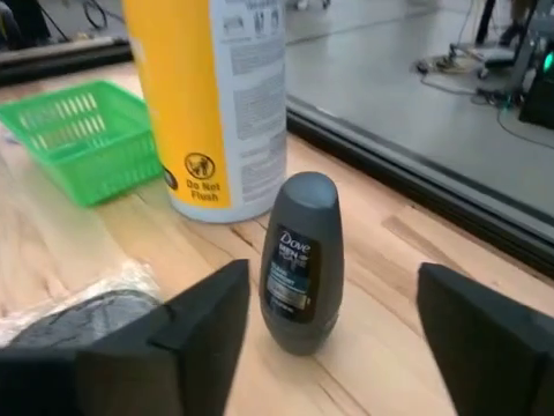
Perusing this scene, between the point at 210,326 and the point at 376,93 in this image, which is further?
the point at 376,93

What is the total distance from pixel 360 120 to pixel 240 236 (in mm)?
2275

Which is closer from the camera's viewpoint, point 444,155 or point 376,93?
point 444,155

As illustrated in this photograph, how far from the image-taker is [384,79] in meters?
3.01

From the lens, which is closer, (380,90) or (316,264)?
(316,264)

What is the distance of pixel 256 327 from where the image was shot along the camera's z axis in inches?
9.47

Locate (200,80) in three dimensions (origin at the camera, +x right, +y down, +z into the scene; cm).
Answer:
(-4.8, -8.1, 24.0)

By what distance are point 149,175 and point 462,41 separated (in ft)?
13.18

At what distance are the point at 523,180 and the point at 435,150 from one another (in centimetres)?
48.0

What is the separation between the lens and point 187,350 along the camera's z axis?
2.49 inches

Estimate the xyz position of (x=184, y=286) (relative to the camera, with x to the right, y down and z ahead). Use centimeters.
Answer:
(-6.5, 5.5, 26.9)

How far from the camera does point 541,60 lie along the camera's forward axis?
224.6cm

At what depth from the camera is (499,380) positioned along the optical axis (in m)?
0.07

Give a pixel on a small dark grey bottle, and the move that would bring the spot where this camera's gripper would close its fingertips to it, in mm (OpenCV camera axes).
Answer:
(300, 262), offset (-5, 8, 74)

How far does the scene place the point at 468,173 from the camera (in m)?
1.93

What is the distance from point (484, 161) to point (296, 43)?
2.46 meters

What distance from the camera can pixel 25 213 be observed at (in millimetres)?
337

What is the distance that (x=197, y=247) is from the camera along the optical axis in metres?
0.30
